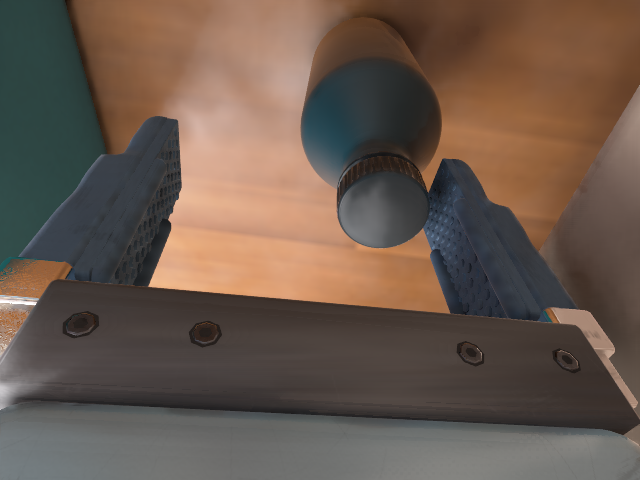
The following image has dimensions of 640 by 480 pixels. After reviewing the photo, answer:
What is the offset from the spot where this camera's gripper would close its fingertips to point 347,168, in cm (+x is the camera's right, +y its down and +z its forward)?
(1.3, 0.0, -0.9)

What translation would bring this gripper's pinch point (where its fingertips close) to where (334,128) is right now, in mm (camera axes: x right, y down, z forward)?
(10, -21, 15)

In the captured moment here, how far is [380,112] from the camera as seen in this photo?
159 mm

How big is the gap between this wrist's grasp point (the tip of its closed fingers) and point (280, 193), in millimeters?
194

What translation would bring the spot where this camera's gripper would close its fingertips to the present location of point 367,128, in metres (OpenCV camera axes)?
(0.022, -0.018, 0.006)

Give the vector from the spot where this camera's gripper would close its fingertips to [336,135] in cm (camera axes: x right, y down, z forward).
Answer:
(1.0, -1.8, 1.4)

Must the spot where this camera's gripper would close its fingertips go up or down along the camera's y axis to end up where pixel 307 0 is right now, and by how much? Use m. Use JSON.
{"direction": "up", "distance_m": 0.127}

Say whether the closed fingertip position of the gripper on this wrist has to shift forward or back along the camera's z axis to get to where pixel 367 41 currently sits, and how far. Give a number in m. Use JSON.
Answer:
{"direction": "forward", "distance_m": 0.046}

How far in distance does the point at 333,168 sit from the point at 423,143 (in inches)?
1.55

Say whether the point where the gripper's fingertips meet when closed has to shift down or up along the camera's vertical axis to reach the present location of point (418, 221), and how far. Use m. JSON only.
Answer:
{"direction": "down", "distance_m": 0.019}

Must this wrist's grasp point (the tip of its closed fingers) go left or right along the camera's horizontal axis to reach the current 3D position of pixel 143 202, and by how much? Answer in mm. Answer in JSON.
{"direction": "left", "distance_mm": 41}

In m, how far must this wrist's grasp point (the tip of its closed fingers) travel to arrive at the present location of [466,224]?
0.061

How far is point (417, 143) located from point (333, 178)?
0.129 feet

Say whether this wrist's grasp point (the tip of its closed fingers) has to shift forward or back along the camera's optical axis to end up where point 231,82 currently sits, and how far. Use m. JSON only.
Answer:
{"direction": "forward", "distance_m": 0.136}

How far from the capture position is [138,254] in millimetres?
107

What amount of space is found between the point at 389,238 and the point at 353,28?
14.8 cm

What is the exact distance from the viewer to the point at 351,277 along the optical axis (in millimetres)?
399

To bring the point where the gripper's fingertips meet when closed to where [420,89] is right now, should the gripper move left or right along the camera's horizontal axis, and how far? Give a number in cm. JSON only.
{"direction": "right", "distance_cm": 4.6}

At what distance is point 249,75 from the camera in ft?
0.932

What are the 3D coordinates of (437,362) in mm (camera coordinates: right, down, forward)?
(19, 20, 64)
